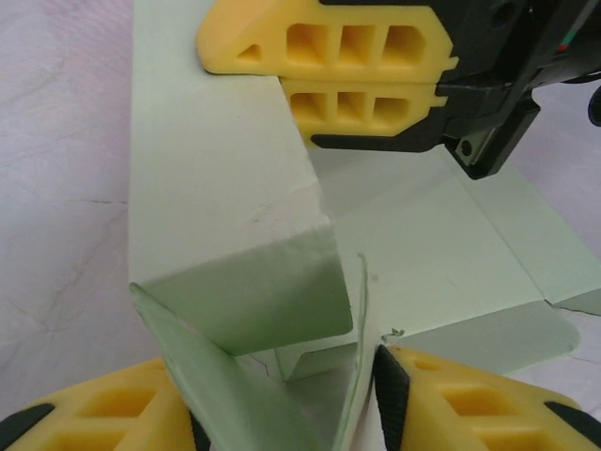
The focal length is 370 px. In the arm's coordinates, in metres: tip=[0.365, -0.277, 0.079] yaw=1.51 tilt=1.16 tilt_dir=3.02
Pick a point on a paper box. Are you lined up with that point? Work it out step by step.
Paper box: at (226, 188)
Going straight down, the gripper lands at: (298, 366)
Gap right in the image ≈ -0.020 m
Gap up in the image ≈ 0.021 m
Image right, in the arm's axes = (cos(yaw), sin(yaw)) = (cos(1.51), sin(1.51)) = (0.061, 0.998)
Image up, in the arm's axes = (-sin(yaw), cos(yaw)) = (-0.998, 0.061)
Move = gap right × image right + gap up × image up = -0.020 × (0.061, 0.998) + 0.021 × (-0.998, 0.061) = (-0.022, -0.019) m
Target = tip + move = (0.365, -0.277) + (-0.022, -0.019) = (0.343, -0.296) m
Length of the move = √((-0.022)² + (-0.019)²) = 0.029 m
Lined up (within 0.02 m)? 0.029 ≥ 0.02, so no
